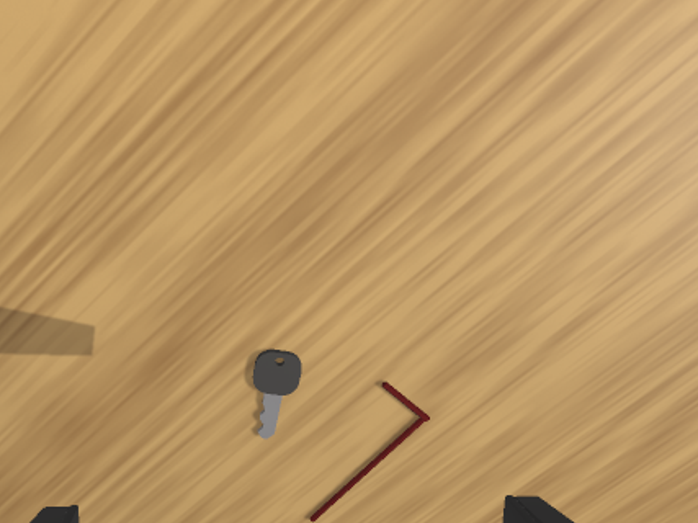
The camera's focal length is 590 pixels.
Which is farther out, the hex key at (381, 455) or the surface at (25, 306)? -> hex key at (381, 455)
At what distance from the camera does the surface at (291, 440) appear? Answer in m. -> 0.265
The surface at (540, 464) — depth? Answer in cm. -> 29.1
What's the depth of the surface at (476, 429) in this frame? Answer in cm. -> 27.9
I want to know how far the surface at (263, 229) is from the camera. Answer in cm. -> 23.4
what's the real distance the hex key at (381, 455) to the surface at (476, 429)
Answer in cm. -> 4.5
